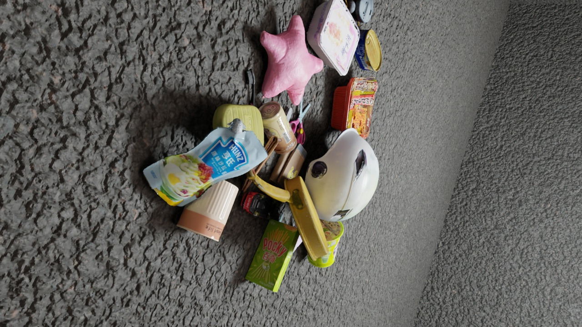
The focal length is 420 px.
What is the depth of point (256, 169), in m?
0.87
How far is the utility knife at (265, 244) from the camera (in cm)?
103.8
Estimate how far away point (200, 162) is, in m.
0.68
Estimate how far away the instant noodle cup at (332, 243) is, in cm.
118.8
